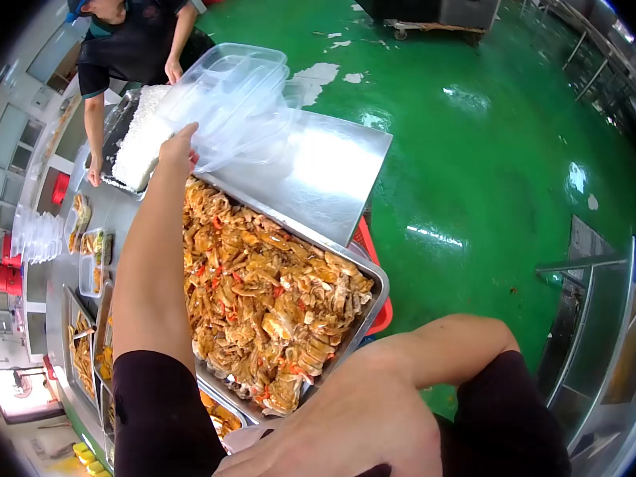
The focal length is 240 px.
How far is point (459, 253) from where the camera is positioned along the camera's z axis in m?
1.200

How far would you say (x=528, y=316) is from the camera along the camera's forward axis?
1081 mm

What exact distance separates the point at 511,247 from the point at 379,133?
4.122ft

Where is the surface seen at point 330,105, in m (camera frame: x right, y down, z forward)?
(0.080, -0.922, 1.507)

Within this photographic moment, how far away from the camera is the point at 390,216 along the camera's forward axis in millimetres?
1335

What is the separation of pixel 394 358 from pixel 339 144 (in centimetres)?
45.6

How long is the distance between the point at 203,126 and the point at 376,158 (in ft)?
1.172

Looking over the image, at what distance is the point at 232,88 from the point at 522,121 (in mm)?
2239

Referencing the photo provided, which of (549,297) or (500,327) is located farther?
(549,297)

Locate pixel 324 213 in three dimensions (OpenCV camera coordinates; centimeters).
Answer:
(1.2, -4.7, 45.9)

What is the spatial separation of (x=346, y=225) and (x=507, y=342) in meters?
0.332

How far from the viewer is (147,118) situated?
0.583m

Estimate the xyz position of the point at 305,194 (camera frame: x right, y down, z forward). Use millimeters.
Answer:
(-24, -88, 480)

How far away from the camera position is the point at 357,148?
47.9 centimetres

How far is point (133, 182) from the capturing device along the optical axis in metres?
0.557

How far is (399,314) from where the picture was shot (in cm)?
129.4

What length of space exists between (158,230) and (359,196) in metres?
0.350

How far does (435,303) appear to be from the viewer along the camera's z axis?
3.981ft

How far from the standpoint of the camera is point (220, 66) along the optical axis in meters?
0.425
